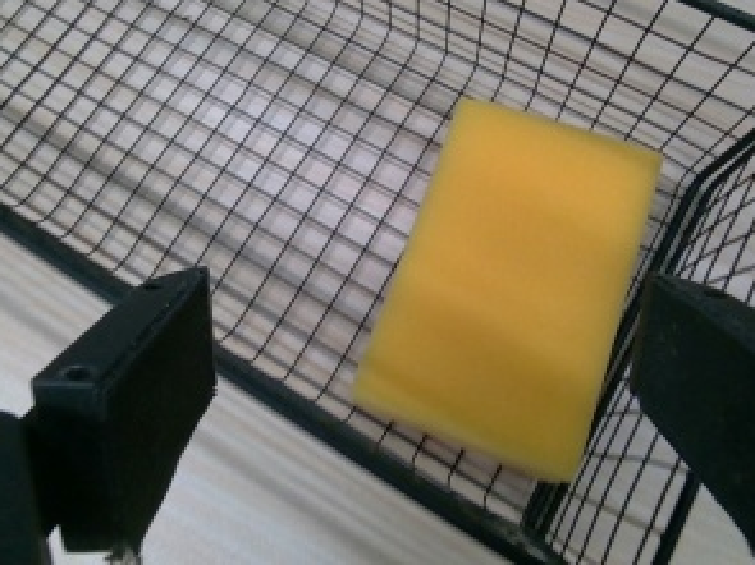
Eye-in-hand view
the yellow sponge estimated length: 10.2 cm.
the yellow sponge aperture needed: 6.4 cm.
farther of the basket and the yellow sponge: The basket.
